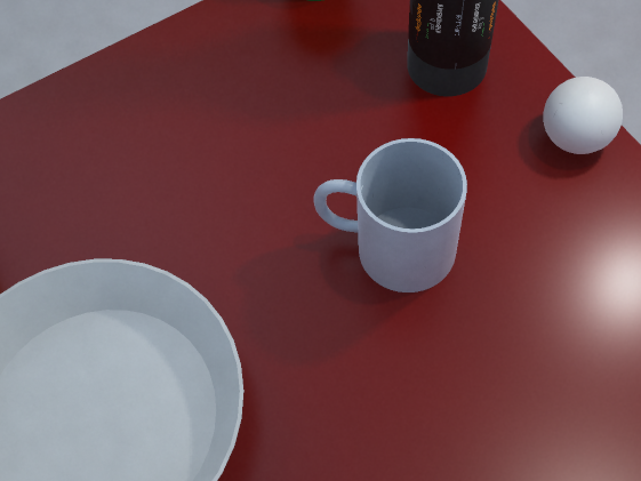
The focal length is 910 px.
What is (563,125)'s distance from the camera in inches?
30.15

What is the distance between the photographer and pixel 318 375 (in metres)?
0.724

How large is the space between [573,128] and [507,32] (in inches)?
6.33

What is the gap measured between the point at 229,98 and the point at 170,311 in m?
0.229

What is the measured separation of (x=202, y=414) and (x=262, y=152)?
0.819ft

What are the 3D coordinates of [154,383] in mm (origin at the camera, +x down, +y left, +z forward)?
(114, 132, 725)

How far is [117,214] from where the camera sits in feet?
2.643

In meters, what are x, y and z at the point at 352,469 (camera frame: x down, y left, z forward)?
(0.174, -0.024, 0.688)

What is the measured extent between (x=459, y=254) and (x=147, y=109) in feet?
1.067

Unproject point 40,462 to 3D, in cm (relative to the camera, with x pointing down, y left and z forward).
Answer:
(17.1, 21.6, 69.9)

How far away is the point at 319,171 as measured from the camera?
0.815 metres

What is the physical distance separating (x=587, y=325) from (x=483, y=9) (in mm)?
273

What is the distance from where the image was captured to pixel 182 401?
0.716 m

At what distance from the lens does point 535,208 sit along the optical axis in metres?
0.785

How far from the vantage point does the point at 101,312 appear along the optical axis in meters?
0.757

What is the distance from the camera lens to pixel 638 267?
2.472 feet

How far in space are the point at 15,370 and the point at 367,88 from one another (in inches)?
15.82

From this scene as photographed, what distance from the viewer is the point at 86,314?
2.481 ft
